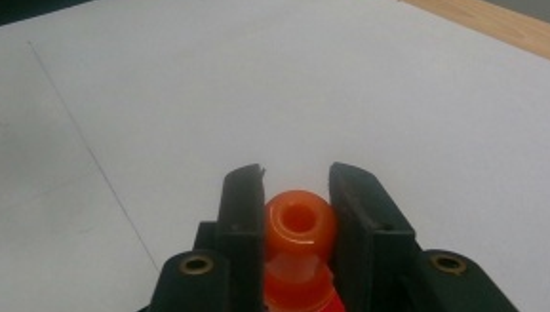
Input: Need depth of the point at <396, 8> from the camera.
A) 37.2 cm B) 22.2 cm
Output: A
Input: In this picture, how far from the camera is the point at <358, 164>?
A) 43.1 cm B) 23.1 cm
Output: B
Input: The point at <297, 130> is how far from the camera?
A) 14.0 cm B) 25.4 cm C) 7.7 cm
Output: B
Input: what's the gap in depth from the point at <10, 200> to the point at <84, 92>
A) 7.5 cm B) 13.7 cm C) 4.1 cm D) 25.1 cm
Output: A
